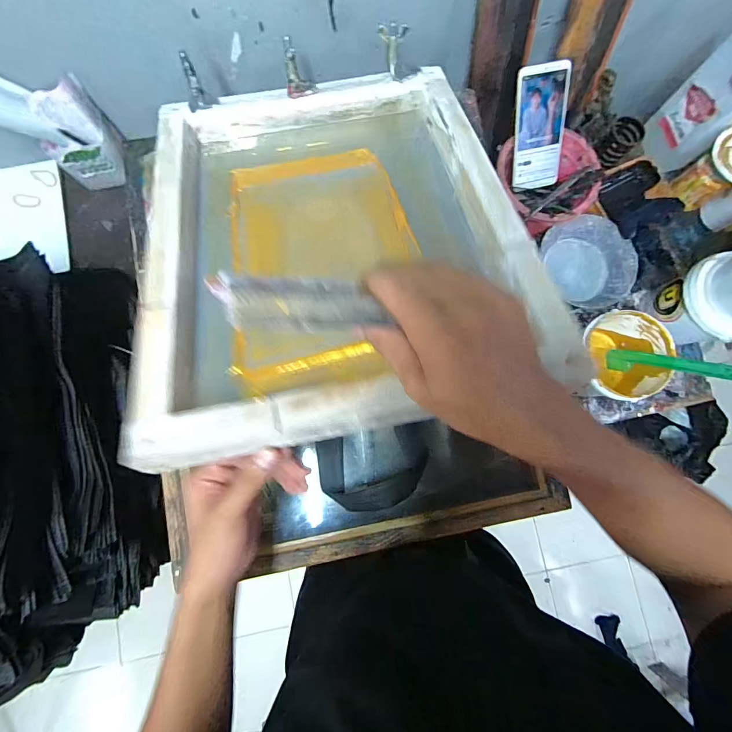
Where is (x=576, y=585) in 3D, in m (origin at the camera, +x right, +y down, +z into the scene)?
(0.747, 0.778, 1.324)

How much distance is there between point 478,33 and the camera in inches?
20.87

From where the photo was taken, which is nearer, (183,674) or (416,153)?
(183,674)

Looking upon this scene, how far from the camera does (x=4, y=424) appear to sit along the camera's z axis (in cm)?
34.2

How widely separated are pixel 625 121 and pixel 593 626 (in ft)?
4.936

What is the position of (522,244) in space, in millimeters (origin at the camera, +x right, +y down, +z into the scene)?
(145, -113, 347)

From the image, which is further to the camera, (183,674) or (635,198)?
(635,198)

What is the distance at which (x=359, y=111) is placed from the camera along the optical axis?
498 millimetres

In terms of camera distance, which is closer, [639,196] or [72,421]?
[72,421]

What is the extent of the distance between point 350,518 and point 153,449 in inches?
10.46

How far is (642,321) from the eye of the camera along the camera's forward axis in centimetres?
54.7

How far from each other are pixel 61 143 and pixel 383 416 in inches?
26.48

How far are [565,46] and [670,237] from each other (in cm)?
36.4

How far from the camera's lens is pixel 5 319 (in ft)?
1.186

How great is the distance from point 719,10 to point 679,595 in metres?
0.913

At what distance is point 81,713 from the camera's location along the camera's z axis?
130.7 centimetres

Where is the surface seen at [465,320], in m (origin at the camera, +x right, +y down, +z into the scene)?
(0.053, -0.024, 0.197)

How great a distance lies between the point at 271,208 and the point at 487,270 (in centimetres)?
25.2

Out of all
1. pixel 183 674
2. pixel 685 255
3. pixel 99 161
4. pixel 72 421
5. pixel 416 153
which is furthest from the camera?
pixel 685 255

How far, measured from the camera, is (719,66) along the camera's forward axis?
1.830 ft

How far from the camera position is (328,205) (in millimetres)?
430

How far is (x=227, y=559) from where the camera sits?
0.947ft

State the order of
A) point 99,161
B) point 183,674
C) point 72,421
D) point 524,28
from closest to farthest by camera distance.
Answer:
point 183,674 < point 72,421 < point 524,28 < point 99,161
